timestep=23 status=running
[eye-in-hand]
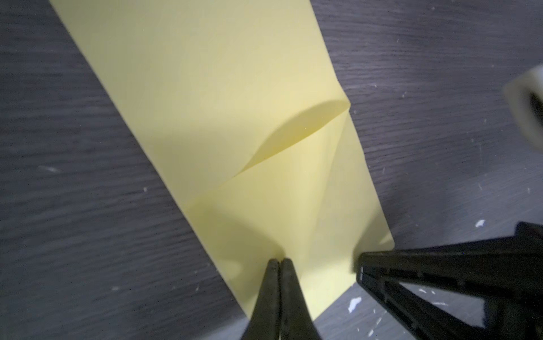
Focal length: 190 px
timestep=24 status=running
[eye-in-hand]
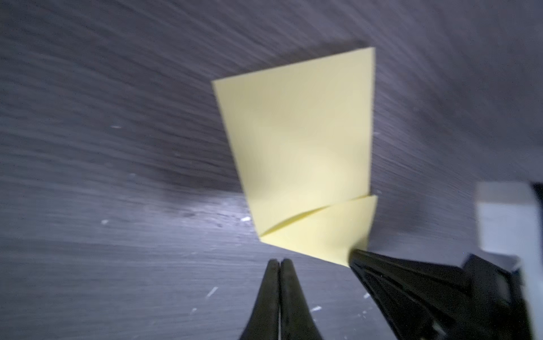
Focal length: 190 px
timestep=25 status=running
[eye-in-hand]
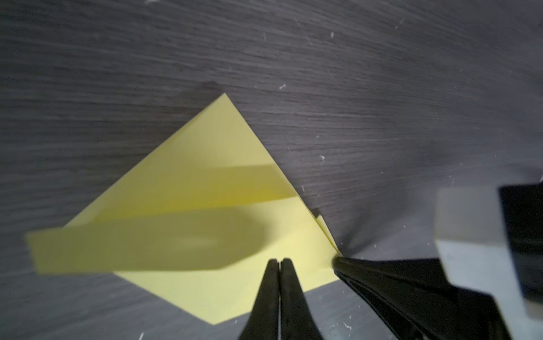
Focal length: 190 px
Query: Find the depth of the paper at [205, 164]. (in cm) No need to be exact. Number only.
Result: 10
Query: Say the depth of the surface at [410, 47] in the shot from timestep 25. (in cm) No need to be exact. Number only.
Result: 14
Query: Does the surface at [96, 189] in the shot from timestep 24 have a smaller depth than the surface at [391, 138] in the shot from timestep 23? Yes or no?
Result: Yes
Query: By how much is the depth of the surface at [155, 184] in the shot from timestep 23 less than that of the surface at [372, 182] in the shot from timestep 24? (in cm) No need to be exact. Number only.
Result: 8
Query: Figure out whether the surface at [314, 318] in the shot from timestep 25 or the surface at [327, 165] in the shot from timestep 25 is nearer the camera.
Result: surface at [327, 165] in the shot from timestep 25
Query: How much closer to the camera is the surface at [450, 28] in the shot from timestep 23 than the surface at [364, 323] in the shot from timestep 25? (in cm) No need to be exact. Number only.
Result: 10
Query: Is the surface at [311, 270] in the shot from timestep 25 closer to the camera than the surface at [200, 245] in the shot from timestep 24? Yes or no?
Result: No
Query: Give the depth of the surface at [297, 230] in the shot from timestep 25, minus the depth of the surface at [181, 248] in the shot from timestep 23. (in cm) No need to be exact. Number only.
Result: 6
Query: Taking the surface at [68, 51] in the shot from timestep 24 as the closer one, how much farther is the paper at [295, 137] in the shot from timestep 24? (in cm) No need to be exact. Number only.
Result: 5
